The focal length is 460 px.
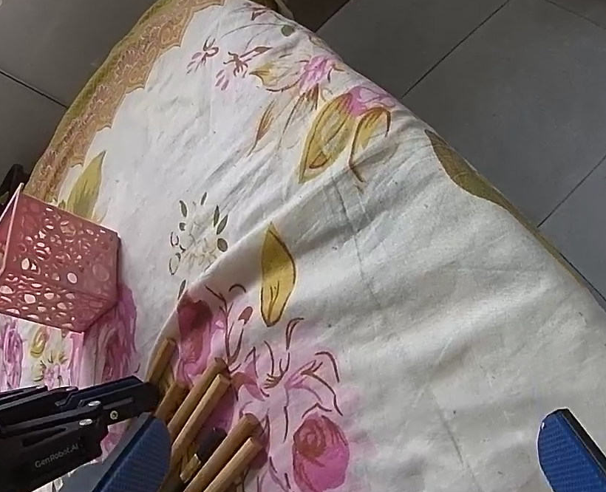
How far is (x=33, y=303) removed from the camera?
1.012ft

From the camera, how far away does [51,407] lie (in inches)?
9.62

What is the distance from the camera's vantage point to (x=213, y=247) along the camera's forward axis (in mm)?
279

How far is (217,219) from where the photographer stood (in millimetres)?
286

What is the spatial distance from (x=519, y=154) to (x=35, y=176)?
0.68 meters

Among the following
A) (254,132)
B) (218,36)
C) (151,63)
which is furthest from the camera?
(151,63)

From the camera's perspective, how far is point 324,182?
0.741 ft

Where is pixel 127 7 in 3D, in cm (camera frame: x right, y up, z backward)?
(-44.6, 59.5, -96.2)

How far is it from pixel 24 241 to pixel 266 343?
0.676ft

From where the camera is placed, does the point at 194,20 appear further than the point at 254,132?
Yes

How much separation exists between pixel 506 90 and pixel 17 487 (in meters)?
0.65

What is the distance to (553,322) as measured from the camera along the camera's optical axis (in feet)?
0.46

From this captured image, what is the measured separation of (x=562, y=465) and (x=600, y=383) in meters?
0.05

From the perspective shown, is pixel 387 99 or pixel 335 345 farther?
pixel 387 99

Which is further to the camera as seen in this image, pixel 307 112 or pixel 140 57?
pixel 140 57

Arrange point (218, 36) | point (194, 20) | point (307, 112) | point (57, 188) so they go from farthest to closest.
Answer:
1. point (57, 188)
2. point (194, 20)
3. point (218, 36)
4. point (307, 112)

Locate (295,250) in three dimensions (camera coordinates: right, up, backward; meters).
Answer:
(-0.004, -0.002, -0.229)

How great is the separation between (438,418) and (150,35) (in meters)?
0.54

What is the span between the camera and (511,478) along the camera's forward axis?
129 millimetres

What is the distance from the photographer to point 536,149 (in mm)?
494

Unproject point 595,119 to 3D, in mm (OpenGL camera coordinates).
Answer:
(346, 164, -455)

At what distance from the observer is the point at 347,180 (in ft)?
0.72

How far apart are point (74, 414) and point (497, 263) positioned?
21.6cm
